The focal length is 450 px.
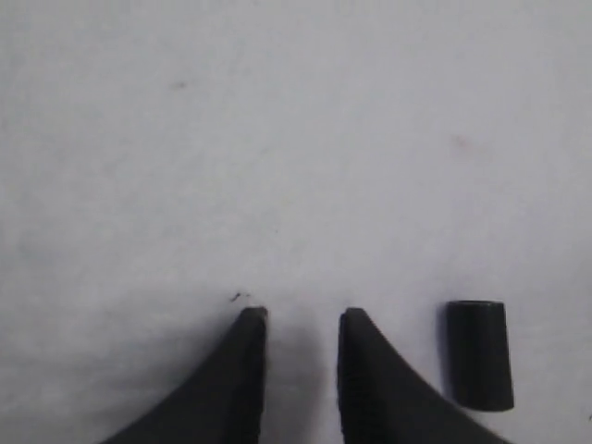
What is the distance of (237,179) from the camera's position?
117 millimetres

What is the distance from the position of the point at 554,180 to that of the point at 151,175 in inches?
6.08

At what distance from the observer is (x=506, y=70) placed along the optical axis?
0.173 metres

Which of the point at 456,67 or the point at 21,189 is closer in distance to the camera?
the point at 21,189

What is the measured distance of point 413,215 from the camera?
0.473ft

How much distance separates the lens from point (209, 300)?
11.0 cm

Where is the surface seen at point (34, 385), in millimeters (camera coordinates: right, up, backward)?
(-54, -37, -92)

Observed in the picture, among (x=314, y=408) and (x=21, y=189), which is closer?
(x=21, y=189)

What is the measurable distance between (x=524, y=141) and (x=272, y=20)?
10.9cm

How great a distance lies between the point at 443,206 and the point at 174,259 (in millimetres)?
90

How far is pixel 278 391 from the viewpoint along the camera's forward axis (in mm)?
116

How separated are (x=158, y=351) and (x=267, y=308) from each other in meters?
0.028

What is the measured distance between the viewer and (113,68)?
4.14 inches

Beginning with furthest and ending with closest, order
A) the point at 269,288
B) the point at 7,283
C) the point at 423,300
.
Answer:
the point at 423,300 > the point at 269,288 > the point at 7,283

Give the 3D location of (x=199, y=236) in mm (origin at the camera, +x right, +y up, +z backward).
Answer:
(-25, -8, -111)

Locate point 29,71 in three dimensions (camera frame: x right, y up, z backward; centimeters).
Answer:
(-5.8, 2.8, -9.7)

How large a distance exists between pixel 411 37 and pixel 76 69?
0.339ft

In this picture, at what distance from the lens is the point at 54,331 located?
0.094m

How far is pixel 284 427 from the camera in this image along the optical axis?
11.6cm

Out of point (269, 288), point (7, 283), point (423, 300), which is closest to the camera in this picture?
point (7, 283)

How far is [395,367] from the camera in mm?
82

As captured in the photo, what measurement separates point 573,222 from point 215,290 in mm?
150

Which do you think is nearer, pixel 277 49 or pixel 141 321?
pixel 141 321
